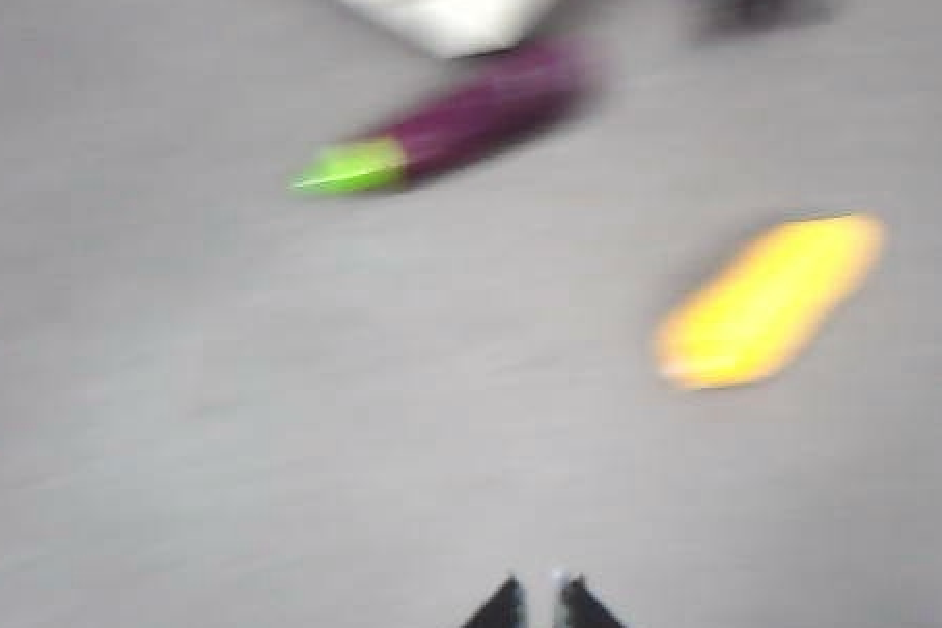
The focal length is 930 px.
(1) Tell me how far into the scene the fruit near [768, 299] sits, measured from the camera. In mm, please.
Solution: Around 478 mm.
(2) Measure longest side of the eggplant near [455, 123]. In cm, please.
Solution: 15.6 cm end to end.
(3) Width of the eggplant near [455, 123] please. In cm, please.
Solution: Best guess: 3.8 cm.
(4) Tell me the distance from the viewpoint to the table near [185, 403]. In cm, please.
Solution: Its depth is about 43.8 cm.
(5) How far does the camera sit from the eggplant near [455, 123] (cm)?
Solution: It's 49.6 cm away.
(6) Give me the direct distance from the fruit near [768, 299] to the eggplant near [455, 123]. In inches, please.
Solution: My estimate is 7.4 in.
